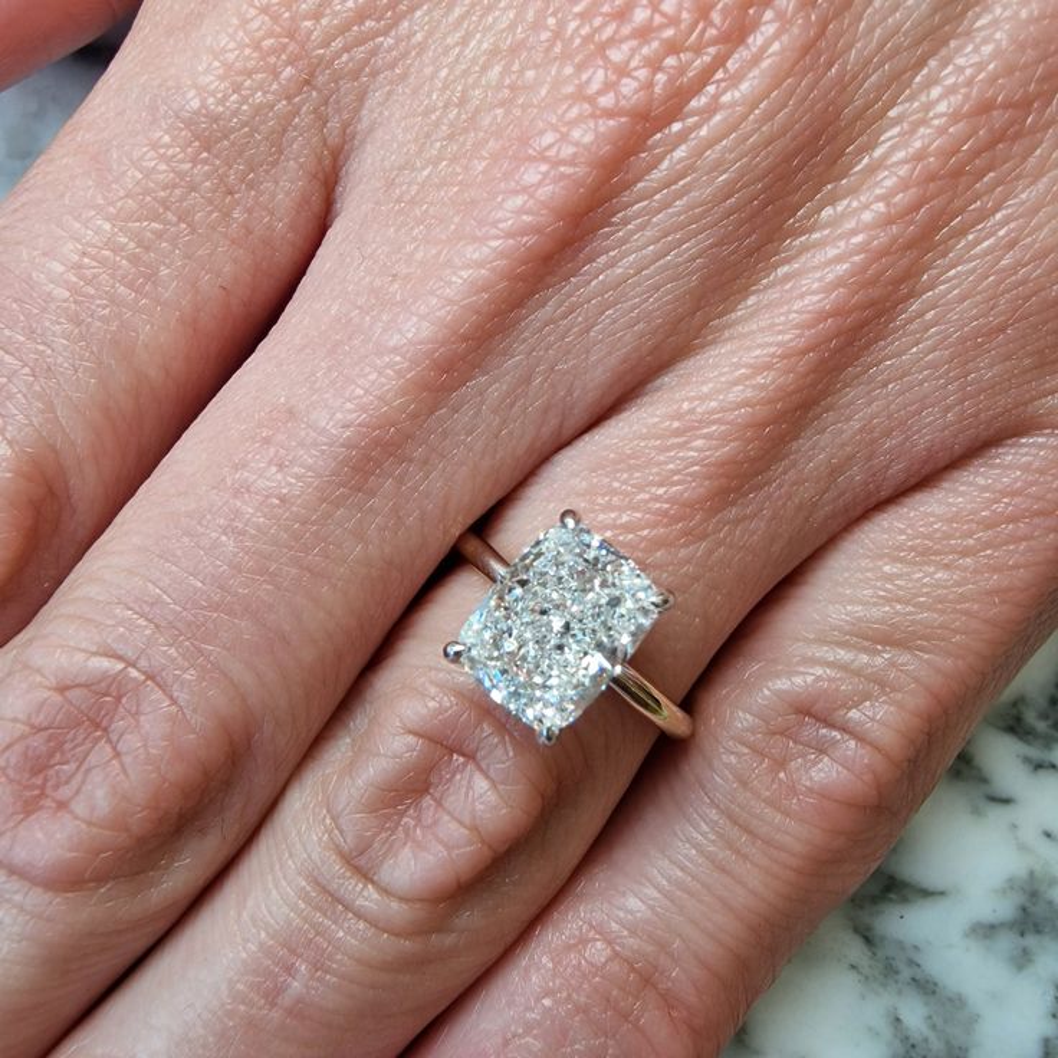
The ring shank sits 12.7cm from the camera.
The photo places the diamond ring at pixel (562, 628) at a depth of 12.7cm.
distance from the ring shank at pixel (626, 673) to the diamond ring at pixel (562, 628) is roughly 0.5cm
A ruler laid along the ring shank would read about 2.0cm.
